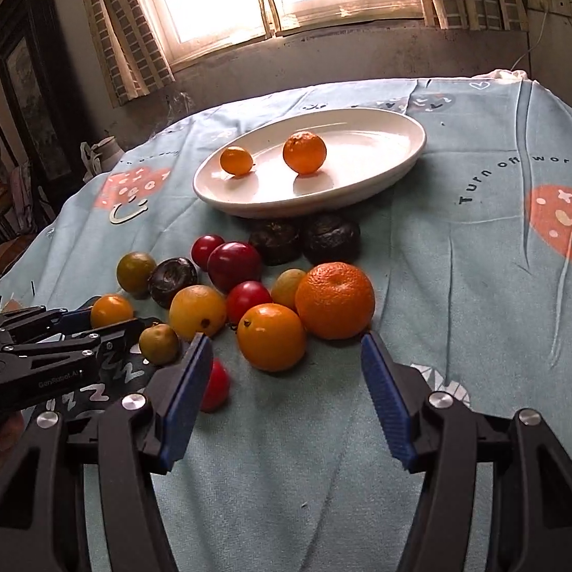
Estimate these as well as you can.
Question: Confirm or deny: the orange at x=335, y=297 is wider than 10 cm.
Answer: Nope.

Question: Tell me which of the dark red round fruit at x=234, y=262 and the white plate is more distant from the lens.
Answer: white plate

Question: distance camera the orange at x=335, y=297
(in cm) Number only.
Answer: 16.3

